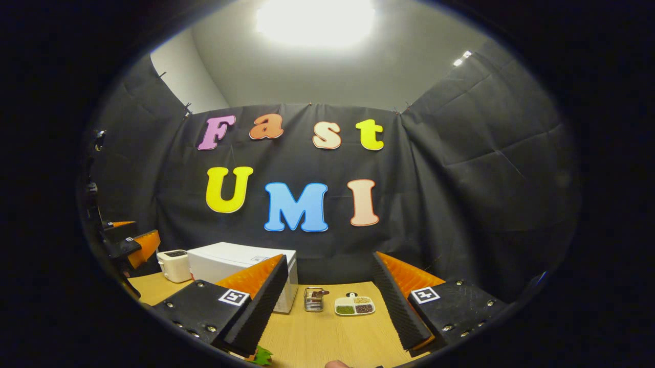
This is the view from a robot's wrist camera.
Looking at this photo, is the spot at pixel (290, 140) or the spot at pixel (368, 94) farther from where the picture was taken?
spot at pixel (368, 94)
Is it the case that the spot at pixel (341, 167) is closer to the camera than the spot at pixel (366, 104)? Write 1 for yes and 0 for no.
1
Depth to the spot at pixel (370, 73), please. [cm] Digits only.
170.6
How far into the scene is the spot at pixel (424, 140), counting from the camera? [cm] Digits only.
85.7
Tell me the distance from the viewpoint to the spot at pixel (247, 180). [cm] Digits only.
87.4
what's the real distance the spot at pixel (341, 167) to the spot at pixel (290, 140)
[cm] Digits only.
37.5
